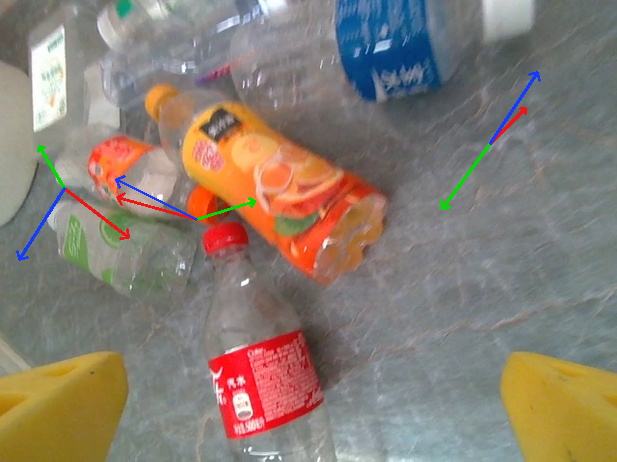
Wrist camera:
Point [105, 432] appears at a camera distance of 8.6 centimeters.
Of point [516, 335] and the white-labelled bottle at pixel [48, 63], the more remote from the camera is the white-labelled bottle at pixel [48, 63].
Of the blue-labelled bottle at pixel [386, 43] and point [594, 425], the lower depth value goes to point [594, 425].
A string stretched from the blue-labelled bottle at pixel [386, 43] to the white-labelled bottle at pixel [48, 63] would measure 34.6 centimeters.
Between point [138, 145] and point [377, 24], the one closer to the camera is point [377, 24].
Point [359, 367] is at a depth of 23.8 centimeters.
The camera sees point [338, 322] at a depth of 24.7 centimeters.
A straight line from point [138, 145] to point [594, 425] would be 31.8 centimeters long.
